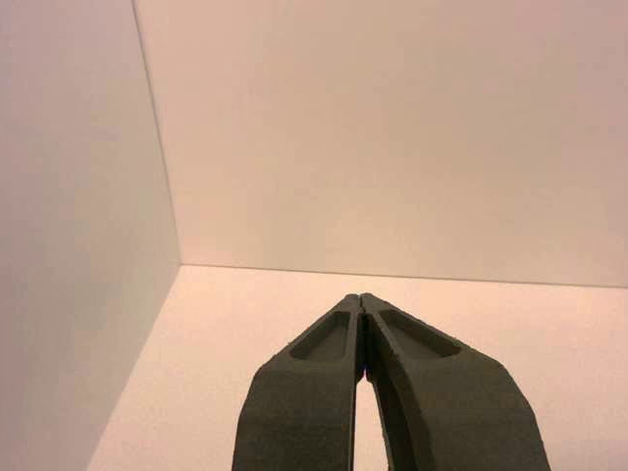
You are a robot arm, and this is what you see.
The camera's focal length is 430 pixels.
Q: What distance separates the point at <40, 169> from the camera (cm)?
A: 38.7 centimetres
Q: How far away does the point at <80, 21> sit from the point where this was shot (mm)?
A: 422 millimetres
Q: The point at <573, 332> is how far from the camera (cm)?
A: 61.4 centimetres
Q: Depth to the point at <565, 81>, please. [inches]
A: 20.1 inches
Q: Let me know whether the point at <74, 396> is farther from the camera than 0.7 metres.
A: no
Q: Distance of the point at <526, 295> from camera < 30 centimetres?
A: no
